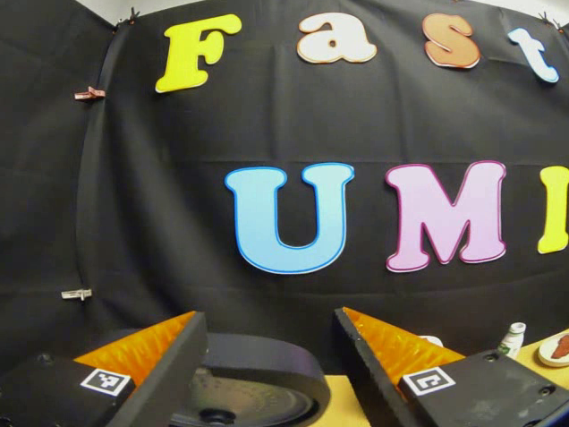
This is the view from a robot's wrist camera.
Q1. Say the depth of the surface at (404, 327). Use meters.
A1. 0.690 m.

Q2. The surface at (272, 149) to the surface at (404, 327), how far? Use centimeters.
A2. 67.4 cm.

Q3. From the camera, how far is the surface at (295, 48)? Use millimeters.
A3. 745 mm.

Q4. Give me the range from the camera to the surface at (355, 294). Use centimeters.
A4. 71.8 cm.

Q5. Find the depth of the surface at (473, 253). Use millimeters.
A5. 651 mm.

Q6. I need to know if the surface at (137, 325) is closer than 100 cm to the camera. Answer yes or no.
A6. Yes.

